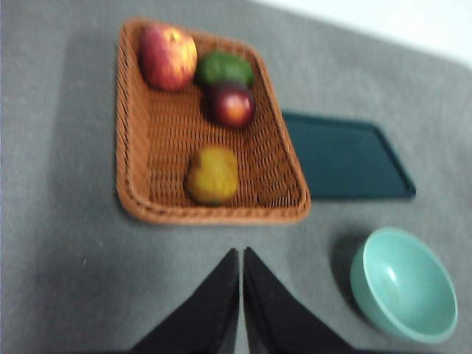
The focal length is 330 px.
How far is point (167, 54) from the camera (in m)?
0.394
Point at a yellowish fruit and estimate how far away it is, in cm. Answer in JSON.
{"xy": [212, 175], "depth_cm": 33.8}
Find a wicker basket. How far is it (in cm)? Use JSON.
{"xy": [140, 147], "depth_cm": 35.0}
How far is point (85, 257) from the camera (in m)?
0.300
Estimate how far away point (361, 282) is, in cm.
34.8
